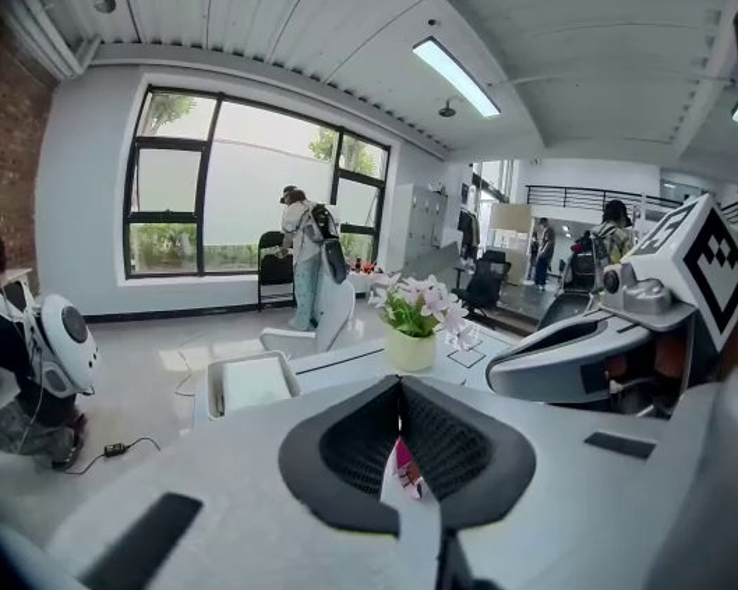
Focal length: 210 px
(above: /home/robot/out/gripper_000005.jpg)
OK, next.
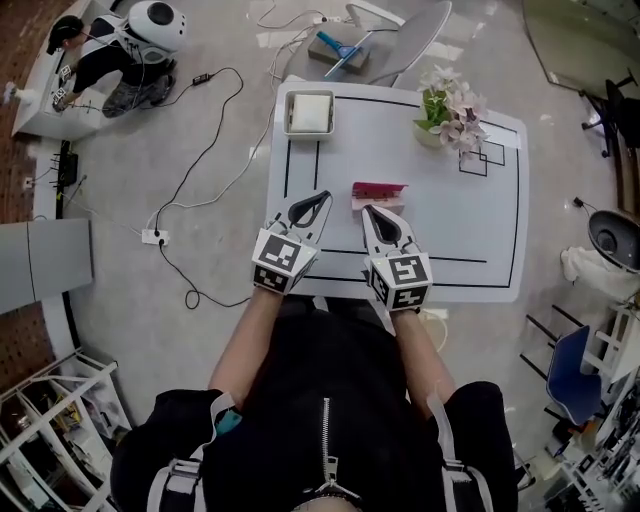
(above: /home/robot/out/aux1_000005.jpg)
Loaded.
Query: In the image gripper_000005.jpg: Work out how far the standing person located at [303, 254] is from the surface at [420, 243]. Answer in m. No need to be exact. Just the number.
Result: 1.9
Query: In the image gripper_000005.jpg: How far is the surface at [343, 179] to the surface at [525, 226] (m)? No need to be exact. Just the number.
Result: 3.8
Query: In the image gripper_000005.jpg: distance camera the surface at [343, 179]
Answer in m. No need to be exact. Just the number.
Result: 2.9
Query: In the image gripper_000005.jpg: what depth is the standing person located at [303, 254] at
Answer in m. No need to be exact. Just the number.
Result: 2.0
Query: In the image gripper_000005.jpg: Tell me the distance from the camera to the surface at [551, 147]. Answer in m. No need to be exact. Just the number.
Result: 1.9
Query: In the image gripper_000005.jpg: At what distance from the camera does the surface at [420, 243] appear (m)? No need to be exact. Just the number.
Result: 3.2
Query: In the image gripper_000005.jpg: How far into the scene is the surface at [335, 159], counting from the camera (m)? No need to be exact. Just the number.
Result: 2.7
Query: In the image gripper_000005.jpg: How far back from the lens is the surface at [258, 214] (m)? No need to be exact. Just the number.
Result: 2.4
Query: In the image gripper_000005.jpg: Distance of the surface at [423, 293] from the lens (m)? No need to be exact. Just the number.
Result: 0.4
